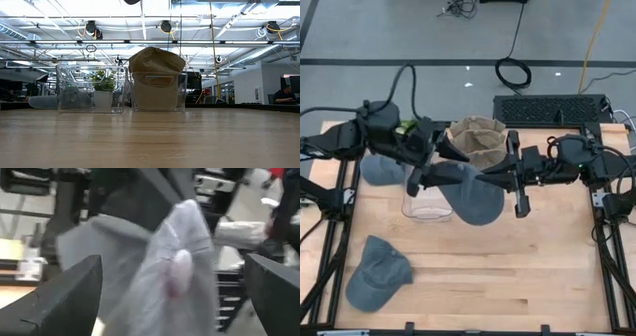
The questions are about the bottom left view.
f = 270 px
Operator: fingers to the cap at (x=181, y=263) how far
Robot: ~7 millimeters
